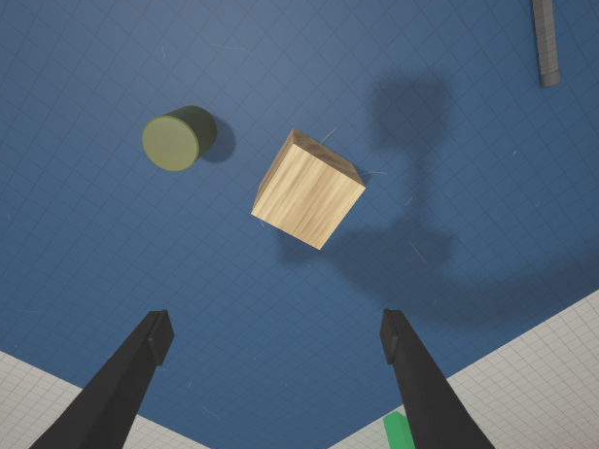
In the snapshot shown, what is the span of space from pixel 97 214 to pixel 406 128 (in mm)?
252

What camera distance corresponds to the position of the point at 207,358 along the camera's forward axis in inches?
13.17

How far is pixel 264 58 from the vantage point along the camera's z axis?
0.678ft

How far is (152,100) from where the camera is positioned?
0.22m

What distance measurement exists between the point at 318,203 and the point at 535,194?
18.9cm

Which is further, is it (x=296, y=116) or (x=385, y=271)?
(x=385, y=271)

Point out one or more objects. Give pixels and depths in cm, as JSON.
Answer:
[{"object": "cylinder", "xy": [179, 137], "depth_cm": 18.0}, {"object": "block", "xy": [307, 189], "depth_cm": 19.3}, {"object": "pencil", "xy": [546, 37], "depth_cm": 19.4}]

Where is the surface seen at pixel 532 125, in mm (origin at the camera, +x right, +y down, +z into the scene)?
(171, -73, 228)

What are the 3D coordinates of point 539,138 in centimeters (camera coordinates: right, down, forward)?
(18.0, -6.5, 23.3)

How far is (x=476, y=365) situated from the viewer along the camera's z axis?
141.2cm

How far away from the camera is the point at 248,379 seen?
0.35 meters

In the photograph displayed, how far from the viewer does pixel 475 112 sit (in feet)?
0.73

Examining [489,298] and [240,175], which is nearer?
[240,175]

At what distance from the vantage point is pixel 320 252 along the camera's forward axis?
27.6 centimetres

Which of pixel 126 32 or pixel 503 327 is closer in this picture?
pixel 126 32

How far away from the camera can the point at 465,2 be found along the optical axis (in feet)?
0.64

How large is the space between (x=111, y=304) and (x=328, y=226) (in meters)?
0.23

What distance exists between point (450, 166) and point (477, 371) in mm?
1555
